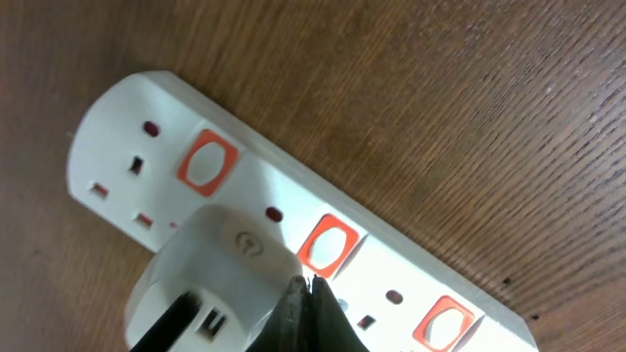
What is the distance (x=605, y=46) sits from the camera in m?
0.100

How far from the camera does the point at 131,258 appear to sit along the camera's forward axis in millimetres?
189

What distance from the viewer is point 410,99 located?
120mm

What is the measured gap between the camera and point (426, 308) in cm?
12.1

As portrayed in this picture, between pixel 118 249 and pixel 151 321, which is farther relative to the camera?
pixel 118 249

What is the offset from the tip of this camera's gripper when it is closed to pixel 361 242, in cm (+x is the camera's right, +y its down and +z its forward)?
(1.9, -1.0, 2.4)

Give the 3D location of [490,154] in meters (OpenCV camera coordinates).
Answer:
(0.068, -0.008, 0.119)

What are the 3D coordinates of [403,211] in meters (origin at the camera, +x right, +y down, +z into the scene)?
(0.040, 0.016, 0.135)

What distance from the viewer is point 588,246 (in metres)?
0.123

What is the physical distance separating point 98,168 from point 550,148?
0.573 feet

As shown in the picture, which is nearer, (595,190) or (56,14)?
(595,190)

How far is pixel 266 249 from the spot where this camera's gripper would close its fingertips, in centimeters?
1.9

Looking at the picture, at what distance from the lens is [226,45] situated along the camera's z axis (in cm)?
12.8

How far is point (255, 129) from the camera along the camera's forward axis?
0.445ft

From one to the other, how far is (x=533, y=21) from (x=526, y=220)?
73mm

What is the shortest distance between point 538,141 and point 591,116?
1.7 centimetres

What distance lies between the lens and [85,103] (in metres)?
0.155

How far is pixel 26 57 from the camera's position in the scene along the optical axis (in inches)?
6.20

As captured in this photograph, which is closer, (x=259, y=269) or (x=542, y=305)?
(x=259, y=269)

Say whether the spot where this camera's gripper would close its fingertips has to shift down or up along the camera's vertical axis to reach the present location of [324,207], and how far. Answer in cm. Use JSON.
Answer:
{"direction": "up", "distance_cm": 2.3}

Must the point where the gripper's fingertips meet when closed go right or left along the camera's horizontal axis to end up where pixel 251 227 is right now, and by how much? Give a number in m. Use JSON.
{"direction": "left", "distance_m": 0.020}

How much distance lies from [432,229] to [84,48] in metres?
0.178

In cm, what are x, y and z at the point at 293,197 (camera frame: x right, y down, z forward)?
(-0.6, 0.8, 11.8)

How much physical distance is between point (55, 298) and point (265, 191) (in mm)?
213

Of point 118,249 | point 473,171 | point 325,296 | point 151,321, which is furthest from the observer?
point 118,249

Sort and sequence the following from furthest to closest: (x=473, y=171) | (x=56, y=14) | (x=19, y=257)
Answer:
1. (x=19, y=257)
2. (x=56, y=14)
3. (x=473, y=171)

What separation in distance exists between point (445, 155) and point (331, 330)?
88mm
